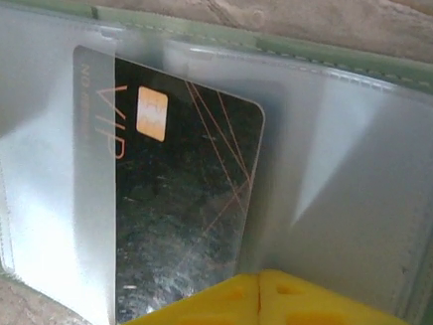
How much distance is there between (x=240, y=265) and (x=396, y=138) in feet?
0.169

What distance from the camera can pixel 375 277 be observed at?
0.084 metres

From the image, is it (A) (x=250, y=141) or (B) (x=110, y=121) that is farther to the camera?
(B) (x=110, y=121)

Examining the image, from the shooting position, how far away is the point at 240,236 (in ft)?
0.316

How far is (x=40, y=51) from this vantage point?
0.386ft

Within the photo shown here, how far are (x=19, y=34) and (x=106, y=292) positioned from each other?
0.086 m

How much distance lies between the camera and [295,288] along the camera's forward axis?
0.265 feet

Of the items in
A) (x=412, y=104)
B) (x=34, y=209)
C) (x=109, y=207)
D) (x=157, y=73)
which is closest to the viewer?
(x=412, y=104)

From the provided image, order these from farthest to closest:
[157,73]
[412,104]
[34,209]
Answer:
[34,209]
[157,73]
[412,104]

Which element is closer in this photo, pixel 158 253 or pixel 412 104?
pixel 412 104

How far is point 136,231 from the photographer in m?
0.115

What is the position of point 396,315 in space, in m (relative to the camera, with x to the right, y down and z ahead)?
(0.040, 0.034, 0.085)

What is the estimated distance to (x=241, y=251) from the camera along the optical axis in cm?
10.0

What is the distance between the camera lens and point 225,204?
0.095 m

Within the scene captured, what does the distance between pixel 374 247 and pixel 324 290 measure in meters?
0.015

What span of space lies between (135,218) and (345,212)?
0.060 meters

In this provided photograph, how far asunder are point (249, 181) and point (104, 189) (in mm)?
50

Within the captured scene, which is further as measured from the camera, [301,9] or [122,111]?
[122,111]

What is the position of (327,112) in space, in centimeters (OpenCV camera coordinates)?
(2.3, -1.0, 7.9)

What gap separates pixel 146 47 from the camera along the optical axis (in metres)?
0.098

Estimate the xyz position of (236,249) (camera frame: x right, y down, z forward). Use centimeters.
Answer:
(0.5, 2.2, 9.8)

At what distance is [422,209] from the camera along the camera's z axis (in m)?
0.075
